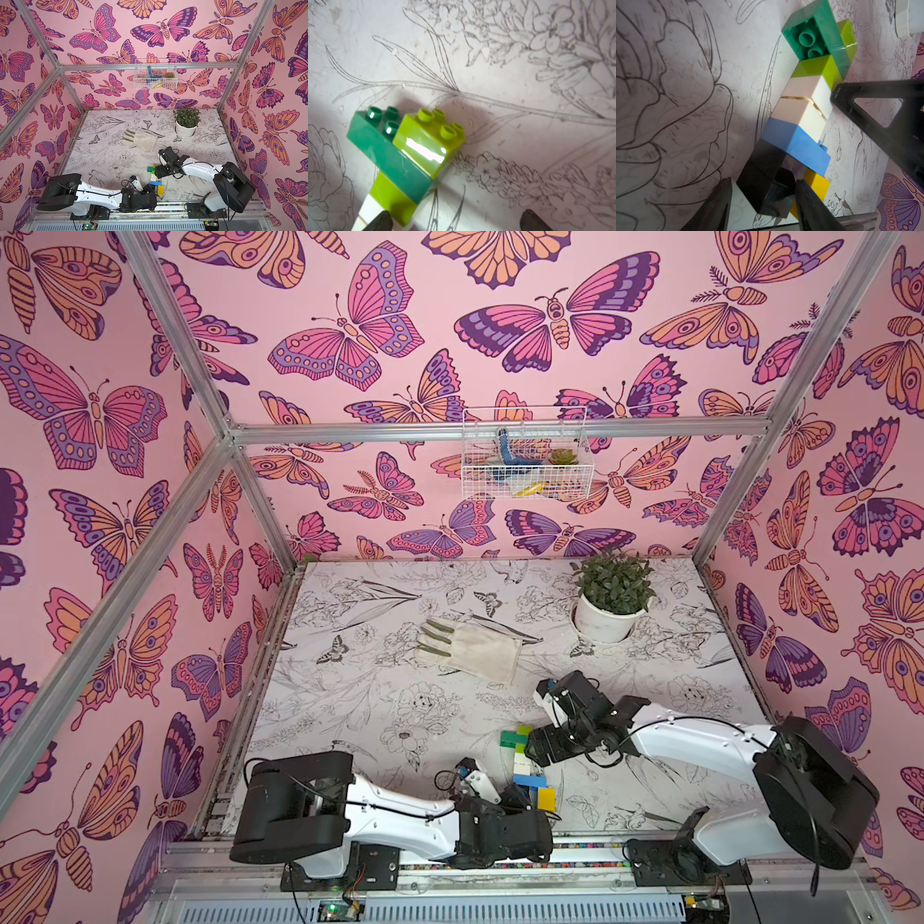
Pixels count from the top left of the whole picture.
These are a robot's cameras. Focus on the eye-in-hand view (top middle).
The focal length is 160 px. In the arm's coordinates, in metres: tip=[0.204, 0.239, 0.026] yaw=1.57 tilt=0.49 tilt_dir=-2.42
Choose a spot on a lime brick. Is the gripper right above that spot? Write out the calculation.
Lime brick: pixel (430, 141)
Spot straight below the gripper: (466, 202)
Offset right in the picture: about -0.011 m
Offset up in the picture: about 0.046 m
Picture right, in the arm's axes = (cos(yaw), sin(yaw)) = (cos(1.57), sin(1.57)) = (0.001, 1.000)
Picture up, in the arm's axes = (-sin(yaw), cos(yaw)) = (-1.000, 0.001)
Move = offset right * picture right + offset up * picture up = -0.011 * (0.001, 1.000) + 0.046 * (-1.000, 0.001) = (-0.046, -0.011) m
New position = tip + move = (0.204, 0.239) + (-0.046, -0.011) = (0.158, 0.228) m
Length of the move = sqrt((-0.046)^2 + (-0.011)^2) = 0.047 m
Lined up (within 0.02 m)? 0.047 >= 0.02, so no
